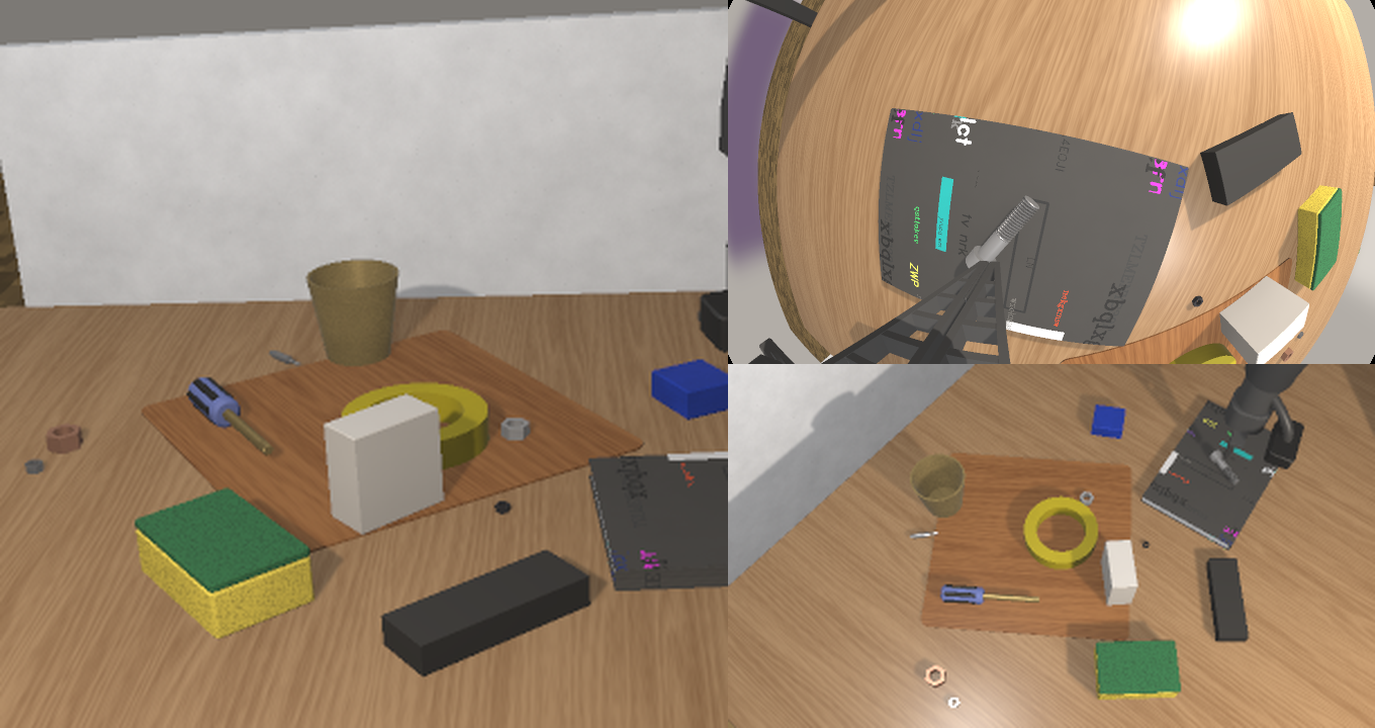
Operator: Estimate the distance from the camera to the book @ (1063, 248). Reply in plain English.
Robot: From the look of it, the book @ (1063, 248) is 149 mm from the camera.
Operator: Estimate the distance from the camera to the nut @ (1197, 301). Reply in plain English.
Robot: From the look of it, the nut @ (1197, 301) is 164 mm from the camera.
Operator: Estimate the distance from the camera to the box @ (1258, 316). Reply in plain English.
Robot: From the look of it, the box @ (1258, 316) is 124 mm from the camera.
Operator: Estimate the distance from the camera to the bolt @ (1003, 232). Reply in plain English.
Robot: From the look of it, the bolt @ (1003, 232) is 136 mm from the camera.
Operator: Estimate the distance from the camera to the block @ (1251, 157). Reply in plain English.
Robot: From the look of it, the block @ (1251, 157) is 130 mm from the camera.
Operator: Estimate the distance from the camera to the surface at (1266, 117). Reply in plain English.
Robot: From the look of it, the surface at (1266, 117) is 145 mm from the camera.
